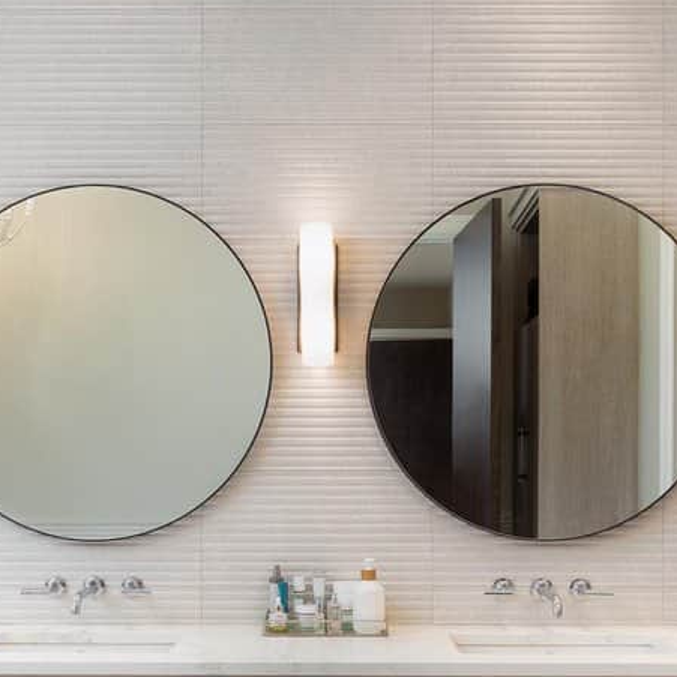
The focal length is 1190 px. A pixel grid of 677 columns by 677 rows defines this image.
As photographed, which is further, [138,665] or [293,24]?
[293,24]

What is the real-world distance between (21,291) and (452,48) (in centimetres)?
122

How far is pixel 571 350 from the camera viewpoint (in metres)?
2.92

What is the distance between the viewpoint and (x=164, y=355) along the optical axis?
2930 millimetres

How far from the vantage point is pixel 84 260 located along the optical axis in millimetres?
2944

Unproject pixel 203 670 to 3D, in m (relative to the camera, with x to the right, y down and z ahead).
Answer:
(-0.28, 0.68, 2.37)

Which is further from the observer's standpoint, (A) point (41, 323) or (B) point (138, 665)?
(A) point (41, 323)

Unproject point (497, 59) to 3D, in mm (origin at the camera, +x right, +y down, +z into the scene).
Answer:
(392, -684, 3008)

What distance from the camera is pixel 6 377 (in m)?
2.92

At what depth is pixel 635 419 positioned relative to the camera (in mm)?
2898

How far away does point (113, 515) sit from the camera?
289 cm

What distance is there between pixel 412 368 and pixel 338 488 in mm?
346

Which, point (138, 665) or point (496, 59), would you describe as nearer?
point (138, 665)

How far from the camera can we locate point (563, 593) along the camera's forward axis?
2.89 m

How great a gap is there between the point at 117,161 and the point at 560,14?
3.78 feet

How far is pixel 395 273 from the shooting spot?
9.62ft

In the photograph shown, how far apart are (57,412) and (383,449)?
0.81m

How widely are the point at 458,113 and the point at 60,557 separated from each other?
4.84 feet

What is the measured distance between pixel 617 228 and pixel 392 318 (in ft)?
1.96

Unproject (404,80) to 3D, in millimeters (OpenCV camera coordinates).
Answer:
(162, -631, 2995)

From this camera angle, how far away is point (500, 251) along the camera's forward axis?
9.68ft
